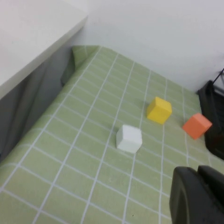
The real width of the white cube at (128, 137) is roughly 46 millimeters.
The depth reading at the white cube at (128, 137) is 455 millimeters.
